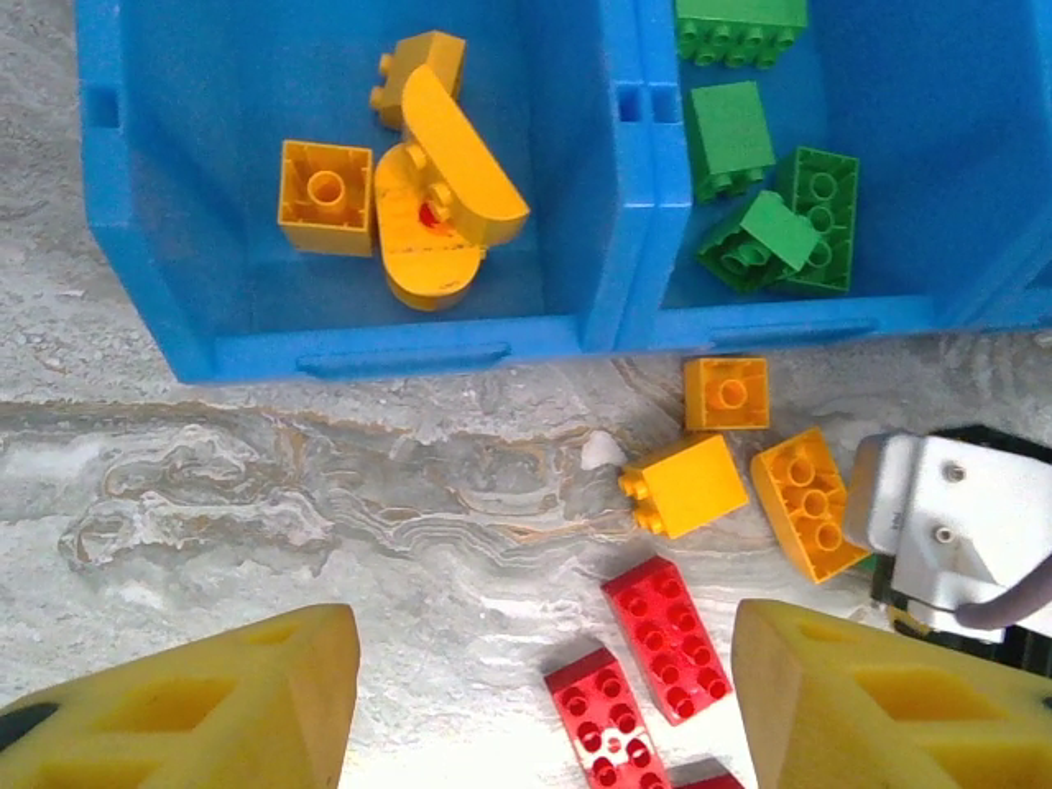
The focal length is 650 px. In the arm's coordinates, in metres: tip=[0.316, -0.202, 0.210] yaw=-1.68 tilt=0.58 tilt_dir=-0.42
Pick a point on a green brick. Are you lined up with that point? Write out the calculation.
Green brick: pixel (729, 138)
Where the gripper would land: (457, 522)
Error right in the picture ≈ 0.113 m
Error up in the picture ≈ 0.164 m
Picture right, in the arm's axes = (cos(yaw), sin(yaw)) = (cos(-1.68), sin(-1.68)) = (-0.109, -0.994)
Picture up, in the arm's axes = (-sin(yaw), cos(yaw)) = (0.994, -0.109)
Move = error right · picture right + error up · picture up = 0.113 · (-0.109, -0.994) + 0.164 · (0.994, -0.109) = (0.151, -0.130) m
Target = tip + move = (0.316, -0.202) + (0.151, -0.130) = (0.467, -0.332) m
Distance to move = √(0.151² + (-0.130)²) = 0.199 m
Lined up (within 0.02 m)? 0.199 ≥ 0.02, so no
